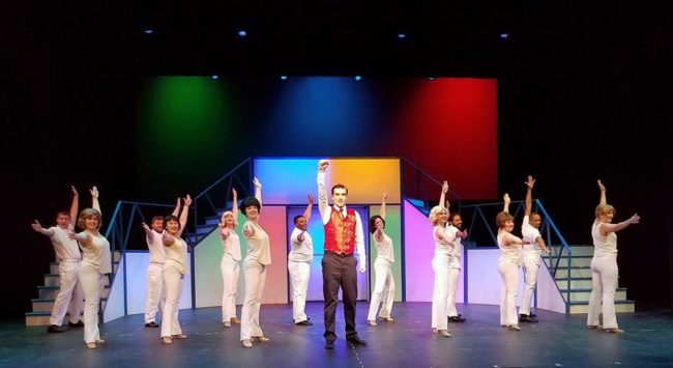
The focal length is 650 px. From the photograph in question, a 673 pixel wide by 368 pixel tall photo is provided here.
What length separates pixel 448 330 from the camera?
761 centimetres

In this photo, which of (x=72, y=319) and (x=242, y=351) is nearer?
(x=242, y=351)

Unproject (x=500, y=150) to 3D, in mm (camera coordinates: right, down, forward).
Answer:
(3495, -706, 13828)

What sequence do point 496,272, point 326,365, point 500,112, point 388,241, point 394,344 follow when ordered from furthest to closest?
point 500,112
point 496,272
point 388,241
point 394,344
point 326,365

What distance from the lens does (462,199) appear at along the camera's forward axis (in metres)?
13.8

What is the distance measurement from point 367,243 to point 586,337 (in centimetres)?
498

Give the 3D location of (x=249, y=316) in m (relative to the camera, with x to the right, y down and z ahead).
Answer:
(-0.89, 1.35, 6.61)

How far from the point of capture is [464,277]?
36.6 feet

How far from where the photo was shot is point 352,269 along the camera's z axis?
252 inches

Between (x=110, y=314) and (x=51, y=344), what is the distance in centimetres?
205

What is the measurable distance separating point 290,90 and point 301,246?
590 cm

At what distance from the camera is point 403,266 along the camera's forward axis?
11414mm

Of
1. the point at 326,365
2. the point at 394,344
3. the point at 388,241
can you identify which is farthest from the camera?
the point at 388,241

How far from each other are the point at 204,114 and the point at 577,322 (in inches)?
342

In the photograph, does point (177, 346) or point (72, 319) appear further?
point (72, 319)

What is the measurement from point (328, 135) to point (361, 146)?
0.75 m

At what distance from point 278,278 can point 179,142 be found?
4166mm

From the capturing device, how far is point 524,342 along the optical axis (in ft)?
21.9

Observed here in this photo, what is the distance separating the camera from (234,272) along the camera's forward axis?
8703 mm

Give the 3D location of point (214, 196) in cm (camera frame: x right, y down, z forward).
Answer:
(-252, 26, 1345)

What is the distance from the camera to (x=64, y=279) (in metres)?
8.17

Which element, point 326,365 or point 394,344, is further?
point 394,344

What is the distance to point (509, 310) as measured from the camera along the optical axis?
302 inches
